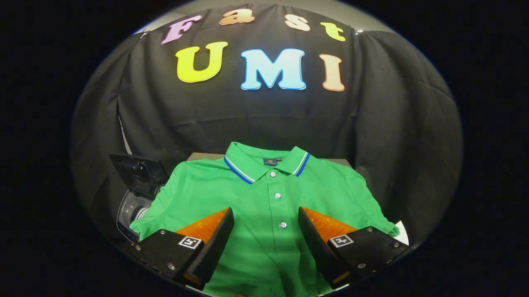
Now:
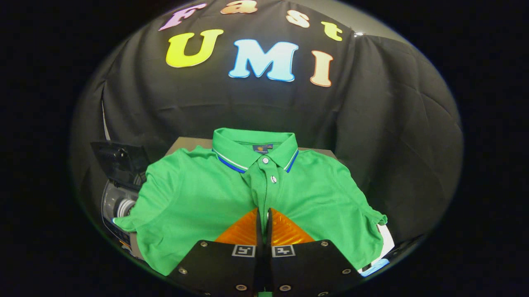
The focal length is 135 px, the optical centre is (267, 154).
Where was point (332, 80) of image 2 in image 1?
[345, 83]
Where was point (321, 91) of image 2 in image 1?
[336, 96]
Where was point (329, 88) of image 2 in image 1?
[343, 92]
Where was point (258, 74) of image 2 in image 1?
[269, 85]
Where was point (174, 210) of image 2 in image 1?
[178, 217]
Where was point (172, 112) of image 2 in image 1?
[191, 127]
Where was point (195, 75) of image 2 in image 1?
[209, 90]
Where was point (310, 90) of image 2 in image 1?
[324, 97]
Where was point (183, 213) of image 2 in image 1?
[185, 220]
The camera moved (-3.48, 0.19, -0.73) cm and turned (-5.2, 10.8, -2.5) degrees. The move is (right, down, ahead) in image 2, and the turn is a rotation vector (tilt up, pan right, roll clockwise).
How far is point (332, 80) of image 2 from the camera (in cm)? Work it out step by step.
Match in image 1: (345, 83)
Lens distortion: too large to triangulate
Depth by eye ≈ 65.6 cm
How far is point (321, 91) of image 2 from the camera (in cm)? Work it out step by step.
Match in image 1: (336, 96)
Lens distortion: too large to triangulate
Depth by eye ≈ 69.5 cm
